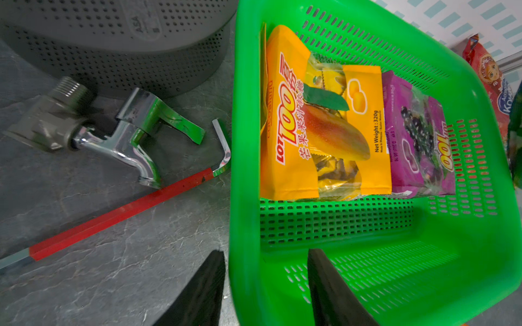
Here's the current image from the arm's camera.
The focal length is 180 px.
Suppose the image is rotated 180 degrees. Which of the red-handled hex key at <121, 215> or the chrome tap at <124, 142> would end up nearer the bottom edge?
A) the red-handled hex key B) the chrome tap
=> B
After rotating the image 180 degrees, would the red-handled hex key at <121, 215> be shown lower than the chrome tap at <124, 142>?
A) no B) yes
=> A
Which border of the frame, right or left, lies furthest from the chrome tap at <124, 142>?
A) left B) right
=> B
Which side of the image, right or left, is farther from the chrome tap at <124, 142>?
A) right B) left
=> A
If someone wants the gripper to back off from the red-handled hex key at <121, 215>, which way, left or right, should they move it in the camera's view?
A) right B) left
=> A
